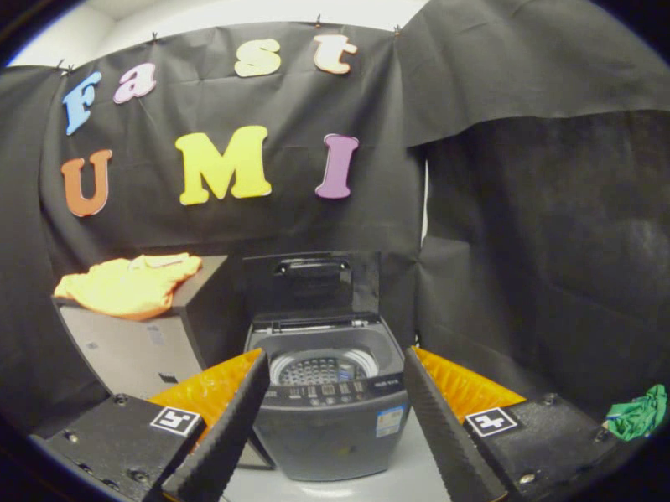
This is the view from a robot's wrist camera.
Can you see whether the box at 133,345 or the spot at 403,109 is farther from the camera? spot at 403,109
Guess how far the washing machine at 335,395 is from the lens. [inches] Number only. 18.5
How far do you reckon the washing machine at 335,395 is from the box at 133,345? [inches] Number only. 16.6
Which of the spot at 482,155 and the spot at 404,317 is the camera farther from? spot at 404,317
